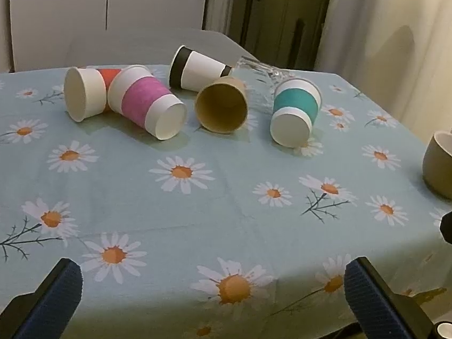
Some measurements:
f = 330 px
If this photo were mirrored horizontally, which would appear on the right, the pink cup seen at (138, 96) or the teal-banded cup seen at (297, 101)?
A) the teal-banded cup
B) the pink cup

B

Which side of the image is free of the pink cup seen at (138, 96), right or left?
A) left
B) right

B

